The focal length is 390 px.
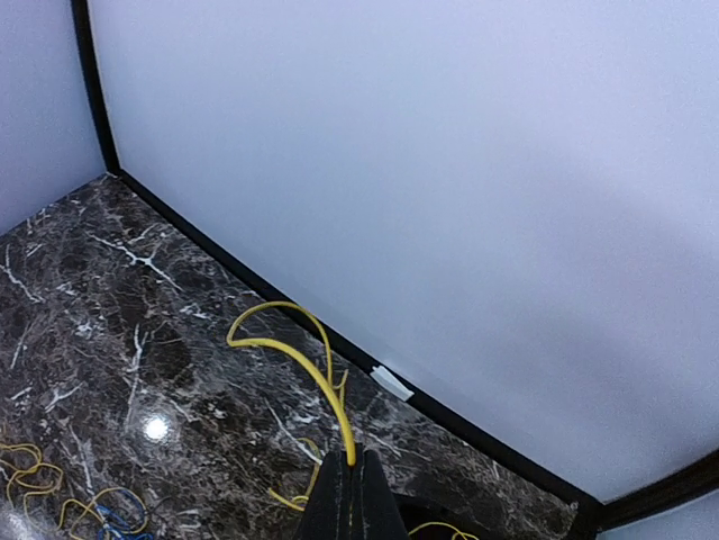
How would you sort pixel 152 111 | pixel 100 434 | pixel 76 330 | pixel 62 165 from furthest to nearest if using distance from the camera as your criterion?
1. pixel 62 165
2. pixel 152 111
3. pixel 76 330
4. pixel 100 434

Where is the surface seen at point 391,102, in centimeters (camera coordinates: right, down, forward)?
(3.6, -14.3, 30.7)

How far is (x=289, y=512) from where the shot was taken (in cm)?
36.3

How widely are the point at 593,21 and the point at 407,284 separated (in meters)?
0.311

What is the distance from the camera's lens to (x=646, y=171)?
20.3 cm

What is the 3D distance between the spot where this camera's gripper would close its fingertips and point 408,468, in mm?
373

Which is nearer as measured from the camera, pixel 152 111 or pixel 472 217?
pixel 472 217

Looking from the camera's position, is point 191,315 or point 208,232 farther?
point 208,232

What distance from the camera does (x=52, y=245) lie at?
59.3 centimetres

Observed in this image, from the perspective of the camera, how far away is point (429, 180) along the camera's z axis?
0.328m

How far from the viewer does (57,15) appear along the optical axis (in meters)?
0.505

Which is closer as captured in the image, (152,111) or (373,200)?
(373,200)

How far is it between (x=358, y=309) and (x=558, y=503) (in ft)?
1.217

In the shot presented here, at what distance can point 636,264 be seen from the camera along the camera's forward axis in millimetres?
240

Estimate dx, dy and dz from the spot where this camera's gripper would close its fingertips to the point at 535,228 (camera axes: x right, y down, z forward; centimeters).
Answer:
(15.1, -8.6, 19.3)

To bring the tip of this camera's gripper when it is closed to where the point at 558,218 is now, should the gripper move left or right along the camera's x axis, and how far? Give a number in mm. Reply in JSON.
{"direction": "right", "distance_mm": 163}

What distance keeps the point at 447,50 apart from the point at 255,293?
1.433ft

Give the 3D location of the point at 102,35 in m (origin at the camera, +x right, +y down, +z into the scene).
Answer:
(-0.485, -0.463, 0.553)

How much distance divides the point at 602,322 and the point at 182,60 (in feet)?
1.917

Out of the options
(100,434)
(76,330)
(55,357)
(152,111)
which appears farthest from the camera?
(152,111)

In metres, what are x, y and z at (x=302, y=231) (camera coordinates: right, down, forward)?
(-0.058, -0.050, 0.482)

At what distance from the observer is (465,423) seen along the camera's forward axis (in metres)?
0.475

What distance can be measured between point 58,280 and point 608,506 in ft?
3.031

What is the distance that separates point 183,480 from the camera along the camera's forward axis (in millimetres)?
370

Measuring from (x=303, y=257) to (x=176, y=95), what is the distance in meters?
0.313

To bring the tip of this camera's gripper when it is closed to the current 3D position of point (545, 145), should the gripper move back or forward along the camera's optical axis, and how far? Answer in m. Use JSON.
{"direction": "forward", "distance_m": 0.152}

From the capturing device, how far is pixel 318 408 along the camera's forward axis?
1.502 feet
